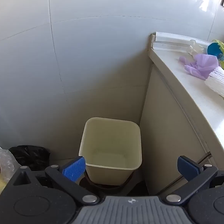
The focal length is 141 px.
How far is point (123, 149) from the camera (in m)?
0.669
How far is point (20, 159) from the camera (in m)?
0.669
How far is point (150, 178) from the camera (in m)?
0.700
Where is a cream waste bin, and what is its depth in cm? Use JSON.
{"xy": [111, 147], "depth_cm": 67.2}
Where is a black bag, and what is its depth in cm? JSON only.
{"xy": [29, 156], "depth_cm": 68.3}
